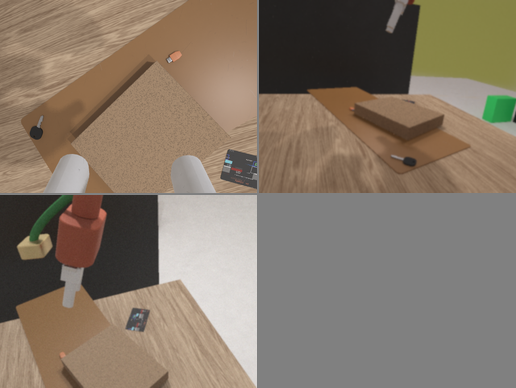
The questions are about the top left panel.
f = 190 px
- Horizontally speaking, is the key right of the tool tip? (yes/no)
- no
- Report the horizontal and vertical correction that brings the gripper in line with the plug. Round it.
- 0.07 m to the right, 0.01 m up
- Check the distance from my fingertips to the card. Round it.
- 0.30 m
- Give the along-axis distance from the fingertip plane to the plug. Round it.
- 0.24 m
